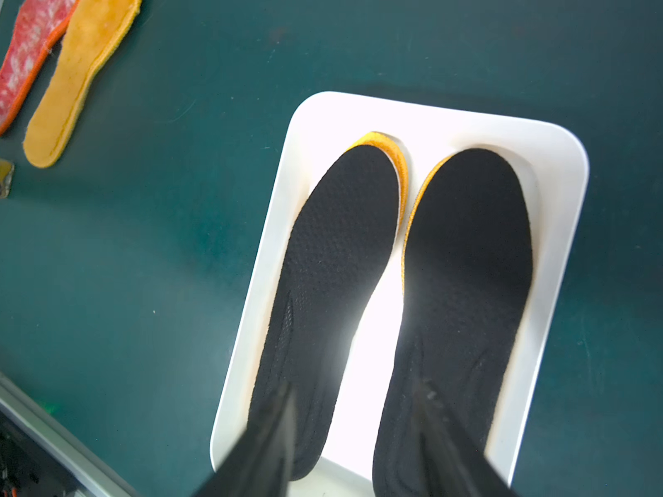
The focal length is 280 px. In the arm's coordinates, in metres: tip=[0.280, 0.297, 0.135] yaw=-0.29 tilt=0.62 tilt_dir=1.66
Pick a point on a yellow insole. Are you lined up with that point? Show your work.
Yellow insole: pixel (102, 19)
Spot straight below the gripper: (387, 333)
Gap right in the image ≈ -0.308 m
Gap up in the image ≈ 0.304 m
Image right, in the arm's axes = (cos(yaw), sin(yaw)) = (cos(-0.29), sin(-0.29)) = (0.958, -0.286)
Image up, in the arm's axes = (-sin(yaw), cos(yaw)) = (0.286, 0.958)
Move = gap right * image right + gap up * image up = -0.308 * (0.958, -0.286) + 0.304 * (0.286, 0.958) = (-0.208, 0.379) m
New position = tip + move = (0.280, 0.297) + (-0.208, 0.379) = (0.072, 0.676) m
Distance to move = sqrt((-0.208)^2 + 0.379^2) = 0.432 m
Lined up (within 0.02 m)? 0.432 >= 0.02, so no
